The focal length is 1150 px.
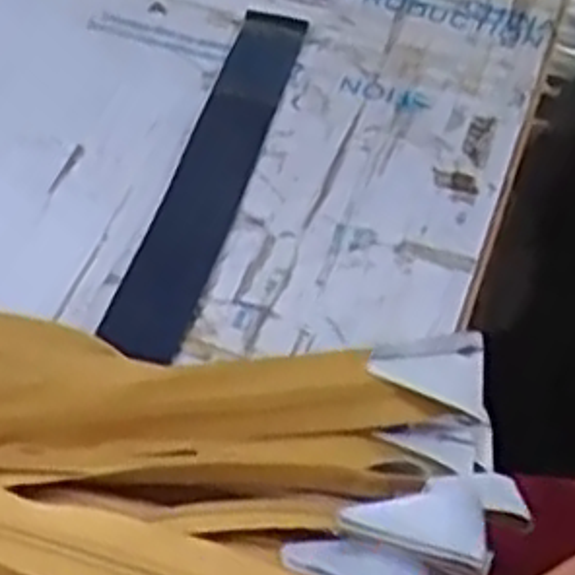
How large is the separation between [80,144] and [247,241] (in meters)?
0.109

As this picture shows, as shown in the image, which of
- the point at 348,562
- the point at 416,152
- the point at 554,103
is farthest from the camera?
the point at 554,103

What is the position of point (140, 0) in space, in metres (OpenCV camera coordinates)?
(-0.087, -0.170, 0.667)

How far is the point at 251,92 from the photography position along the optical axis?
1.993 feet

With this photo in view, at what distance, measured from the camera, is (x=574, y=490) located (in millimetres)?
550

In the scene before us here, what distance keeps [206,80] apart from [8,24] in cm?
12.1

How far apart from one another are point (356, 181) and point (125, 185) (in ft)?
0.388

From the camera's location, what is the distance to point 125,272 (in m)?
0.546

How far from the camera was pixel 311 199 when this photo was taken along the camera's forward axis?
22.60 inches

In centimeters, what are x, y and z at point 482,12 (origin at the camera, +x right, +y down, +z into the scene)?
(11.4, -16.1, 66.4)

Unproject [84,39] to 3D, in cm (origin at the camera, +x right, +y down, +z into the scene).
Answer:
(-11.6, -14.2, 64.3)

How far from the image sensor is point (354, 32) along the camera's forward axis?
0.650 metres

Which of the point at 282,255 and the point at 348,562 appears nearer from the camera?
the point at 348,562

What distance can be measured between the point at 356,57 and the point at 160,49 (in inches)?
4.38

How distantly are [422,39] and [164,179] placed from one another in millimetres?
184

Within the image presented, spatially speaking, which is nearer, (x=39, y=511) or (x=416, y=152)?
(x=39, y=511)

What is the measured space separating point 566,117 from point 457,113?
324mm

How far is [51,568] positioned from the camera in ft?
1.287

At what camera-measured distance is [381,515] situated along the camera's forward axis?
1.303ft

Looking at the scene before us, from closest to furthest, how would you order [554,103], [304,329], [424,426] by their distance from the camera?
1. [424,426]
2. [304,329]
3. [554,103]

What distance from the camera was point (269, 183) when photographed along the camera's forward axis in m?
0.583

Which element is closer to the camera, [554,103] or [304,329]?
[304,329]

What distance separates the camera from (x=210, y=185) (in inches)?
22.60
